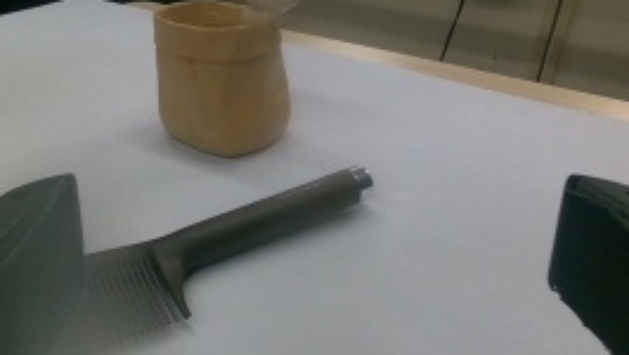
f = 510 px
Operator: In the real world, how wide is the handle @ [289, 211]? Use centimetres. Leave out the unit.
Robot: 1.7
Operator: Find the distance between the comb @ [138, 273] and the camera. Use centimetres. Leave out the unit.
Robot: 20.6
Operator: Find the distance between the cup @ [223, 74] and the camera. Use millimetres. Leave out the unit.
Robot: 283
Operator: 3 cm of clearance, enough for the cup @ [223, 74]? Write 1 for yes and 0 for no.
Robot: 0
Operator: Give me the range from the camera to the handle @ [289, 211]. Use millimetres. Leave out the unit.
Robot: 239
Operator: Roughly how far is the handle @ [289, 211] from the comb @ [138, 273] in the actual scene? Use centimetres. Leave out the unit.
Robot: 7.4
